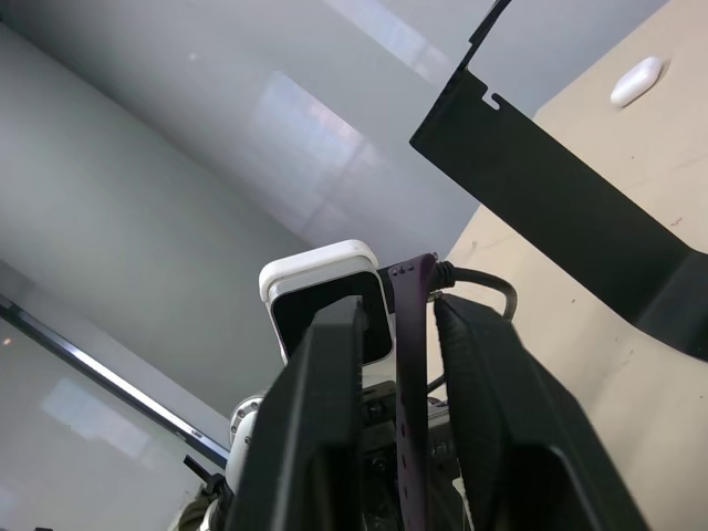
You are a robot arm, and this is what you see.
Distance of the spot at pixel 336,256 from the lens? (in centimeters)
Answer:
16.3 cm.
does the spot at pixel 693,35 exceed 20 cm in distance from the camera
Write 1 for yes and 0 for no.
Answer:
1
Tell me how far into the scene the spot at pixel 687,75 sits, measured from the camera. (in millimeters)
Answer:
402 mm.
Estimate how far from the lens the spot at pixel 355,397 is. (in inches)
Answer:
2.6 in.
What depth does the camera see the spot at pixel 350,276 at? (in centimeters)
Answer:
16.2 cm.
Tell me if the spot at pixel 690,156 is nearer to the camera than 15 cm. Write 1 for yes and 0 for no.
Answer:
0
